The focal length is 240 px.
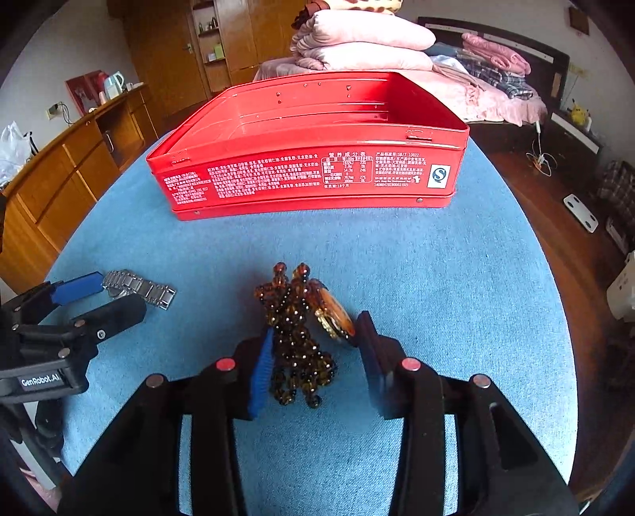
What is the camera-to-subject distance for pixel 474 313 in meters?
0.12

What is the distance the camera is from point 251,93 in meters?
0.29

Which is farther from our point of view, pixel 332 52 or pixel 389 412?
pixel 332 52

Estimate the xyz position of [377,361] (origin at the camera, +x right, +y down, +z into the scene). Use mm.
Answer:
(20, 34, 76)

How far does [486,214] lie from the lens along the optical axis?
0.550 feet

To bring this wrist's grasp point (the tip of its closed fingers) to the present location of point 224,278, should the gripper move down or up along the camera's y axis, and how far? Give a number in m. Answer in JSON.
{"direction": "up", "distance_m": 0.025}

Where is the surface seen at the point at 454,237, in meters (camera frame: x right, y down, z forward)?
(0.098, -0.016, 0.155)

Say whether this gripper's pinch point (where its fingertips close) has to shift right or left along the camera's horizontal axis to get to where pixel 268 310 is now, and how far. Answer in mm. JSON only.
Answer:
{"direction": "left", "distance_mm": 26}

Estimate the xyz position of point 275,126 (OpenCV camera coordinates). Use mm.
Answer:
(-61, -192, 307)

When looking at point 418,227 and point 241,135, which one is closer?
point 418,227

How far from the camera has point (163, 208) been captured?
217mm

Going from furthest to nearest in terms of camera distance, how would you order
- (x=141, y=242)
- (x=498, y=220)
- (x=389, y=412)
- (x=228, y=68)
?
(x=228, y=68) → (x=141, y=242) → (x=498, y=220) → (x=389, y=412)

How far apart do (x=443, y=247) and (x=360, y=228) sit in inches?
2.36

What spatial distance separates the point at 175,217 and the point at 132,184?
0.18 m

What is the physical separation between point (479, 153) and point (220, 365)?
0.33 meters

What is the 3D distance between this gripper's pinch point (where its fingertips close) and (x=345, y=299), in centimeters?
2.1

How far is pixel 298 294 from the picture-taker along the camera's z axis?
0.11 meters

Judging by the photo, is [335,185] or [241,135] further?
[241,135]

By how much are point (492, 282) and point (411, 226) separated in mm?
71

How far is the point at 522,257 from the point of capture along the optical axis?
138 millimetres

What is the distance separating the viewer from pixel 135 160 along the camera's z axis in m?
1.13

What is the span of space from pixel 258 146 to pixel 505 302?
188 millimetres

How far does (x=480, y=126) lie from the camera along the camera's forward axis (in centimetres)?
95.3

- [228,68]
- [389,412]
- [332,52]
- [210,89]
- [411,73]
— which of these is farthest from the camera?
[210,89]

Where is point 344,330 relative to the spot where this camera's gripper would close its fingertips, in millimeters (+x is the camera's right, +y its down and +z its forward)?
(11, -5, -23)

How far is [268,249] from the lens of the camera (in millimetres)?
165

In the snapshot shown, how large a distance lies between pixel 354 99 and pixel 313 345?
13.27 inches
